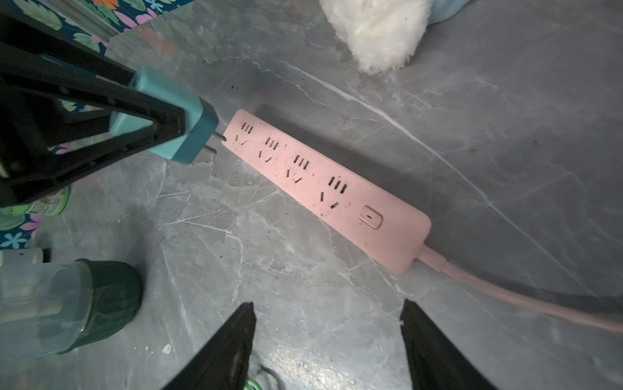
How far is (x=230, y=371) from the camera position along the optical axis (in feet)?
0.25

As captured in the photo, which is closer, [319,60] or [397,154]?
[397,154]

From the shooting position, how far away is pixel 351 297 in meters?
0.18

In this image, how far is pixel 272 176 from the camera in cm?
20.6

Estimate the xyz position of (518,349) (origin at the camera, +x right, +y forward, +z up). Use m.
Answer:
(0.120, 0.134, -0.092)

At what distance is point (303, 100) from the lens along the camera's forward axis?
0.25m

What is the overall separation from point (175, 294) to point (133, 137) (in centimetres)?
21.3

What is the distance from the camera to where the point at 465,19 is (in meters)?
0.20

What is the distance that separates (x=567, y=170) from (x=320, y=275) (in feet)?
0.62

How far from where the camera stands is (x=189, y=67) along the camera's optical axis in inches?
14.76

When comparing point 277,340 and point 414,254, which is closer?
point 414,254

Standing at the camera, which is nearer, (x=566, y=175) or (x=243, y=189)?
(x=566, y=175)

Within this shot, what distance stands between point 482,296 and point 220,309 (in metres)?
0.23

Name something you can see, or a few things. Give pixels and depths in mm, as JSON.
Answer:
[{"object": "prongs", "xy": [221, 137], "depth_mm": 249}, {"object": "teal plug adapter", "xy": [194, 133], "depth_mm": 146}, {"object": "pink power strip", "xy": [323, 185], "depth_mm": 179}]

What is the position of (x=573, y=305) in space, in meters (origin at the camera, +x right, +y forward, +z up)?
(0.149, 0.129, -0.064)

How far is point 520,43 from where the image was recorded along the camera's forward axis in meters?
0.17

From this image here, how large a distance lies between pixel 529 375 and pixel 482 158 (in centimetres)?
13.0

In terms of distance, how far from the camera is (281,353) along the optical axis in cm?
19.2
